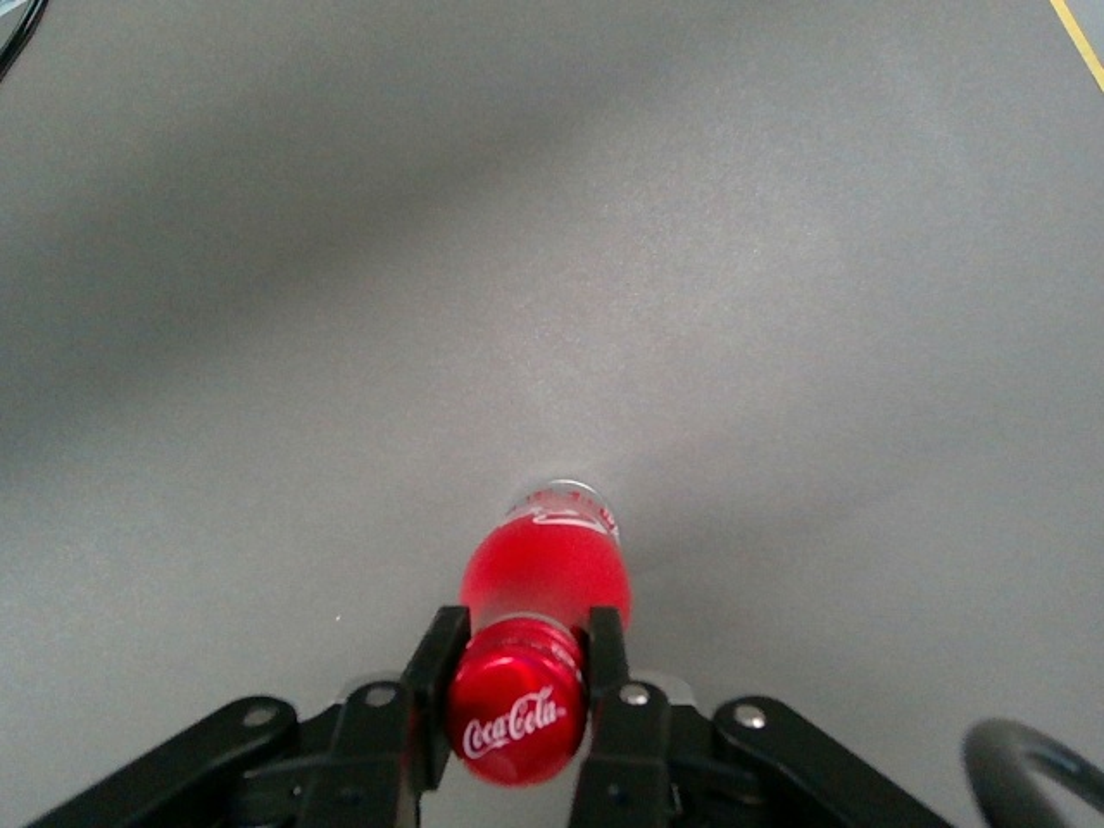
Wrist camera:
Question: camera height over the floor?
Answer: It's 30.6 centimetres up.

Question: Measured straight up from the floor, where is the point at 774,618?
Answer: It's 0.0 centimetres up.

